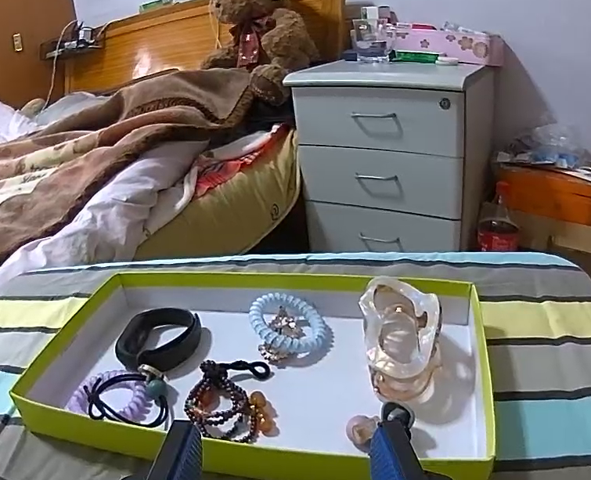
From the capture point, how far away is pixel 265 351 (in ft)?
1.00

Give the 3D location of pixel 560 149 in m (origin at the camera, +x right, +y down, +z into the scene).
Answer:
(0.702, -0.263, 1.139)

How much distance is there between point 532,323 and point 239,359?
20.8cm

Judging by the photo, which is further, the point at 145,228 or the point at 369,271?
the point at 145,228

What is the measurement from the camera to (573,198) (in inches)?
40.81

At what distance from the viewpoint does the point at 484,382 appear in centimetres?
23.3

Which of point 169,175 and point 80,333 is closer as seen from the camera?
point 80,333

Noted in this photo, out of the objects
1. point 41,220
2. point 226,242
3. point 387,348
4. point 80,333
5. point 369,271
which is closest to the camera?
point 387,348

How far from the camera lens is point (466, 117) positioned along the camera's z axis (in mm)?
906

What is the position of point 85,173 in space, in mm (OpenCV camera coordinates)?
(-438, -152, 946)

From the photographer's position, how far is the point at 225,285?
13.95 inches

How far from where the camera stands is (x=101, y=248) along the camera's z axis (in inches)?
27.60

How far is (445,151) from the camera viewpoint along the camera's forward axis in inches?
37.01

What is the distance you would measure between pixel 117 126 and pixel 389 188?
2.139ft

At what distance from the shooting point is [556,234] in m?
1.05

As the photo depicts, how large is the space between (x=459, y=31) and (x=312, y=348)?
3.533 ft

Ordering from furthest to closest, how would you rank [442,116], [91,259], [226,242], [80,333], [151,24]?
[151,24]
[226,242]
[442,116]
[91,259]
[80,333]

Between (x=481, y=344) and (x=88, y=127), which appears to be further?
(x=88, y=127)

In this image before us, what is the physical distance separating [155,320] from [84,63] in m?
2.04

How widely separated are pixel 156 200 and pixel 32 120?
119.7 centimetres

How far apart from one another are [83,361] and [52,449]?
0.08 metres

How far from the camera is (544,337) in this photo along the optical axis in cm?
29.5

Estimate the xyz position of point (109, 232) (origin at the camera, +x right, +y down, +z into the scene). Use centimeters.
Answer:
(-29.1, -1.7, 71.9)
